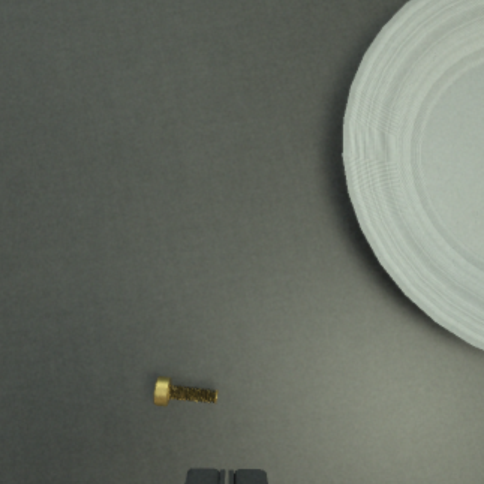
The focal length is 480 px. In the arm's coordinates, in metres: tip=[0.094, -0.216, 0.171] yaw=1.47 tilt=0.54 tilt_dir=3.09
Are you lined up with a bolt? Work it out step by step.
Bolt: at (180, 393)
Going straight down, the gripper lands at: (237, 398)
Error right in the image ~ -0.030 m
Error up in the image ~ 0.003 m
Image right, in the arm's axes = (cos(yaw), sin(yaw)) = (cos(1.47), sin(1.47)) = (0.101, 0.995)
Image up, in the arm's axes = (-sin(yaw), cos(yaw)) = (-0.995, 0.101)
Move = error right * image right + error up * image up = -0.030 * (0.101, 0.995) + 0.003 * (-0.995, 0.101) = (-0.006, -0.030) m
New position = tip + move = (0.094, -0.216) + (-0.006, -0.030) = (0.088, -0.246) m
Length of the move = sqrt((-0.006)**2 + (-0.030)**2) = 0.031 m
Lined up (within 0.02 m)? 0.031 >= 0.02, so no
